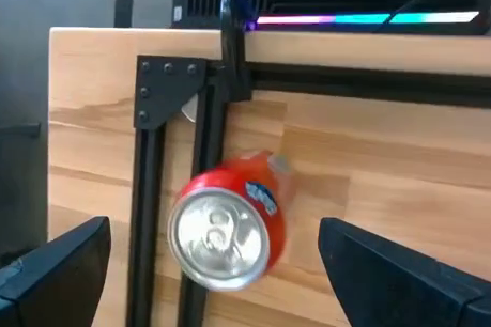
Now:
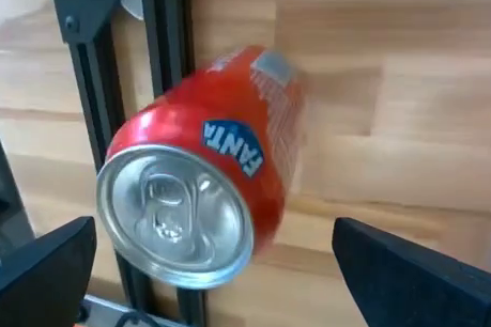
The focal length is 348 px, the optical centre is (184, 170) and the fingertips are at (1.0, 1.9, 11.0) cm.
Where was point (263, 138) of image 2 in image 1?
[277, 197]
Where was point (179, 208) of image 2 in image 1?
[223, 232]
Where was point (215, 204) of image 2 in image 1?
[247, 230]
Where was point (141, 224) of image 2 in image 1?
[195, 241]
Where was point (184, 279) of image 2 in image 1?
[219, 282]
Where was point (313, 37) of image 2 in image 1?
[306, 151]
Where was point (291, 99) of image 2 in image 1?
[290, 186]
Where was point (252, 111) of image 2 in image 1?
[271, 182]
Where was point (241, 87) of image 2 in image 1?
[263, 169]
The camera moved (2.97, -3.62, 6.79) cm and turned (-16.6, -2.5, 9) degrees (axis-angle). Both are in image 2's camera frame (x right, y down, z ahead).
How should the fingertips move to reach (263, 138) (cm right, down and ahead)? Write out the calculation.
In image 1: (277, 197)
Lens distortion: small
With the camera's turn undone = (277, 197) rotated by (16.6, 2.5, -9) degrees = (291, 78)
Shift in y = 78 - 138 = -60 px
Pixels from centre = 78 - 170 = -92 px
Depth = (focal length * move down - pixels from centre * move ahead) / shift = (348 * (-3.62) - (-92) * 6.79) / (-60) = (-1259.76 - (-624.68)) / (-60) = -635.08 / (-60) = 10.6 cm
Right of the camera = (x - centre x) * depth / focal length = (263 - 184) * 10.6 / 348 = 2.4 cm
Down from the camera = (y - centre y) * depth / focal length = (138 - 170) * 10.6 / 348 = -1.0 cm
From the fingertips = (right, down, depth) - fingertips = (2.4, -1.0, 10.6) - (1.0, 1.9, 11.0) = (1.4, -2.9, -0.4) cm
Between the fingers? no
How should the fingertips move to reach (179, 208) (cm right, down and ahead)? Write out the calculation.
In image 1: (223, 232)
Lens distortion: small
With the camera's turn undone = (223, 232) rotated by (16.6, 2.5, -9) degrees = (239, 123)
Shift in y = 123 - 208 = -85 px
Pixels from centre = 123 - 170 = -47 px
Depth = (focal length * move down - pixels from centre * move ahead) / shift = (348 * (-3.62) - (-47) * 6.79) / (-85) = (-1259.76 - (-319.13)) / (-85) = -940.63 / (-85) = 11.1 cm
Right of the camera = (x - centre x) * depth / focal length = (179 - 184) * 11.1 / 348 = -0.2 cm
Down from the camera = (y - centre y) * depth / focal length = (208 - 170) * 11.1 / 348 = 1.2 cm
From the fingertips = (right, down, depth) - fingertips = (-0.2, 1.2, 11.1) - (1.0, 1.9, 11.0) = (-1.2, -0.7, 0.1) cm
Between the fingers? yes
